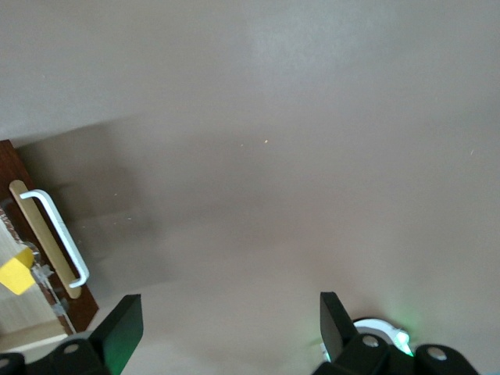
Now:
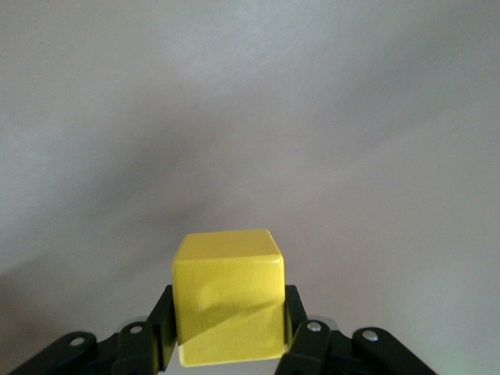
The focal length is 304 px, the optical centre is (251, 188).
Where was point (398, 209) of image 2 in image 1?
[359, 142]
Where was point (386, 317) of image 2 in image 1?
[339, 223]
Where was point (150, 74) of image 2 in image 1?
[233, 19]
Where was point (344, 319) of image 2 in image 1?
[311, 216]
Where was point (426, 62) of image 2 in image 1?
[391, 50]
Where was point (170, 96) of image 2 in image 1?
[240, 34]
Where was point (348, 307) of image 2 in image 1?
[314, 206]
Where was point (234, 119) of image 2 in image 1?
[272, 57]
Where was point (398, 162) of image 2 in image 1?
[364, 110]
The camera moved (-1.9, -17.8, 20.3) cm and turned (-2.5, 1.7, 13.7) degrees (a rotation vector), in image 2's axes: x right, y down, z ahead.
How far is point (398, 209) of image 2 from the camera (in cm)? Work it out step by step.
Same point in image 1: (359, 142)
Lens distortion: small
Corrected for the turn = (359, 142) rotated by (2.5, -1.7, -13.7) degrees = (335, 106)
Disparity in y = 106 - 209 = -103 px
Pixels from centre = 106 - 188 = -82 px
Depth = (focal length × move down - pixels from centre × move ahead) / disparity = (304 × (-17.8) - (-82) × 20.3) / (-103) = (-5411.2 - (-1664.6)) / (-103) = -3746.6 / (-103) = 36.4 cm
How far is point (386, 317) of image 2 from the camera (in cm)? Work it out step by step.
Same point in image 1: (339, 223)
Lens distortion: small
Corrected for the turn = (339, 223) rotated by (2.5, -1.7, -13.7) degrees = (333, 189)
Disparity in y = 189 - 317 = -128 px
Pixels from centre = 189 - 188 = 1 px
Depth = (focal length × move down - pixels from centre × move ahead) / disparity = (304 × (-17.8) - 1 × 20.3) / (-128) = (-5411.2 - 20.3) / (-128) = -5431.5 / (-128) = 42.4 cm
